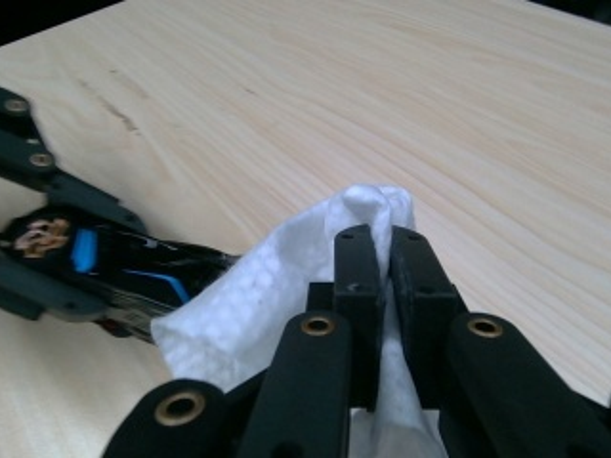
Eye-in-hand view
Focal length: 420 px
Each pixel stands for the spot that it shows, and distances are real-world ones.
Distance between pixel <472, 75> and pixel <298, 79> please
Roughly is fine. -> around 13 centimetres
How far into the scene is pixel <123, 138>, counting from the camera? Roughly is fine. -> around 29 centimetres
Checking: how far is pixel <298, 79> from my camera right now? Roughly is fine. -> around 31 centimetres
